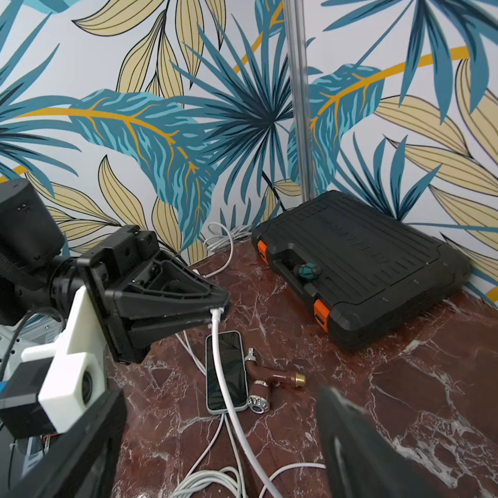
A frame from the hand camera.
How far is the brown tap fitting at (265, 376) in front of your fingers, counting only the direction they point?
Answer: About 11.0 in.
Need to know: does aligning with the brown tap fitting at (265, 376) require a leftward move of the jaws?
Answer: No.
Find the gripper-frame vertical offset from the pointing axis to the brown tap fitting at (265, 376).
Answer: 12.7 in down.
